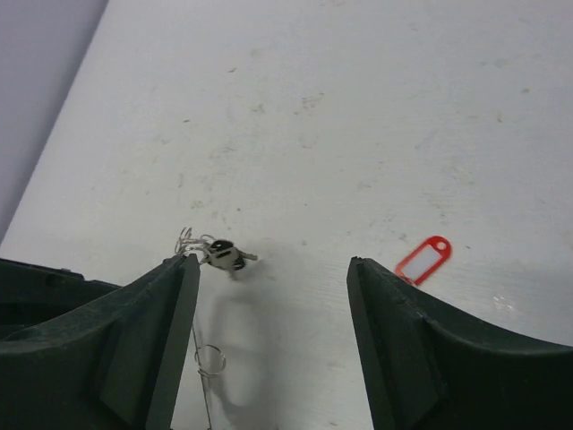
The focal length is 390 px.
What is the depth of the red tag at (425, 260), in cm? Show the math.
Real size ~ 2.2 cm
Endpoints: (415, 249), (434, 271)
Size in the image = sqrt((434 - 415)**2 + (271 - 249)**2) = 29 px
Depth = focal length * real size / size in the image = 390 * 2.2 / 29 = 29.6 cm
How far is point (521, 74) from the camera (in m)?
0.312
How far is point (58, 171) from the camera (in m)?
0.671
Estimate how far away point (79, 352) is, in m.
0.063
